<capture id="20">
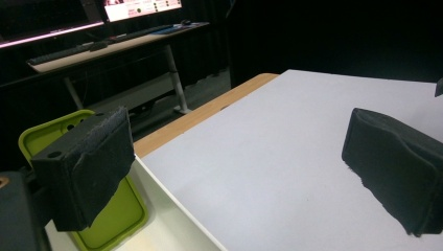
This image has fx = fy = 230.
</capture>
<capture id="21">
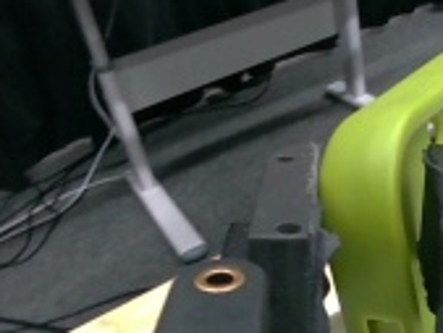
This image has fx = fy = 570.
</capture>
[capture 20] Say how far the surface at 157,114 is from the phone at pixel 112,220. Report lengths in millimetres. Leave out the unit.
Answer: 1952
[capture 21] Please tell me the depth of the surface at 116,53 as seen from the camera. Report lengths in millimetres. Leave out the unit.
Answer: 1808
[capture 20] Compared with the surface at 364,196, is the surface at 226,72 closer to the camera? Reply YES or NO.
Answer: NO
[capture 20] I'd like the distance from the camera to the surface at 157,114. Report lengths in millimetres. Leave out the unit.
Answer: 2142
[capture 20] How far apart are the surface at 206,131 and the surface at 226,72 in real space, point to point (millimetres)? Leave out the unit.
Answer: 2489
